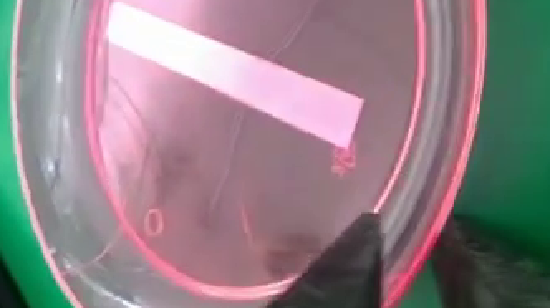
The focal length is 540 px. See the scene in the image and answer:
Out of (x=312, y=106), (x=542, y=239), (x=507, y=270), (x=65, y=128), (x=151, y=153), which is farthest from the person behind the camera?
(x=65, y=128)

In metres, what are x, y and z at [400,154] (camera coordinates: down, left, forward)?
(0.000, -0.028, 0.117)

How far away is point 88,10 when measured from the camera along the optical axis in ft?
0.622

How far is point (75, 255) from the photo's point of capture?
0.193 metres

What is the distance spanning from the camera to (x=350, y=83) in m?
0.126

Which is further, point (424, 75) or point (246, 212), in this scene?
point (246, 212)

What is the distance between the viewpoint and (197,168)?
0.157m

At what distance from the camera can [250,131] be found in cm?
14.5

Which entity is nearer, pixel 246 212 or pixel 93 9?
pixel 246 212

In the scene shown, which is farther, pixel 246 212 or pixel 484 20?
pixel 246 212

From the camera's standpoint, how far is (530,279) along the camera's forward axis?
0.224ft

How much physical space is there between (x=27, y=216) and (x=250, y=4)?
122mm

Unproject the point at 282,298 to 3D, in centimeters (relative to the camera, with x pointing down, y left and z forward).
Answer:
(1.8, -0.1, 6.7)

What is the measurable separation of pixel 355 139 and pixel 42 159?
5.02 inches

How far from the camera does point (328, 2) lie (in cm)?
13.0

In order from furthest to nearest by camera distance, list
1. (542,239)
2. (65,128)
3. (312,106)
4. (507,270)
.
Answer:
(65,128) → (312,106) → (542,239) → (507,270)

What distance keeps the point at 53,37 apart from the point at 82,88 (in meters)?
0.023

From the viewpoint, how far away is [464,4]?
0.356 feet

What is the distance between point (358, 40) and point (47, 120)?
0.125m

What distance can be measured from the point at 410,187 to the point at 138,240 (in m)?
0.093

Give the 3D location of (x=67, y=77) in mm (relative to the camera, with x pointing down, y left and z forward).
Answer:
(-26, 69, 196)

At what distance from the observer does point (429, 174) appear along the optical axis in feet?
0.370

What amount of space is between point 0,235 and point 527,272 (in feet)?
0.672
